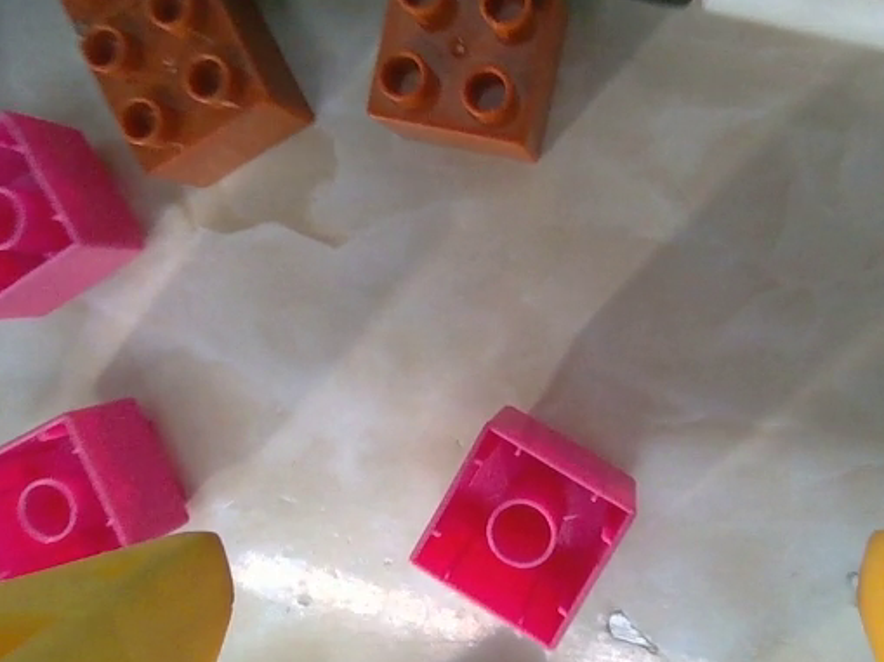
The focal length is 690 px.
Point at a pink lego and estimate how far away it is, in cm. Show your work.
Position in the image: (523, 527)
Edges: (479, 604), (575, 445)
Size in the image = √((575 − 479)² + (604 − 445)²) = 186 px
Physical size ≈ 3.5 cm
Distance = focal length × physical size ÷ size in the image = 690 × 3.5 ÷ 186 = 13.0 cm
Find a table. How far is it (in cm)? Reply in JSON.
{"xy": [820, 318], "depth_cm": 13.9}
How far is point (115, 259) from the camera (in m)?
0.148
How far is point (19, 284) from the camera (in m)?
0.136
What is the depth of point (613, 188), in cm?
14.3
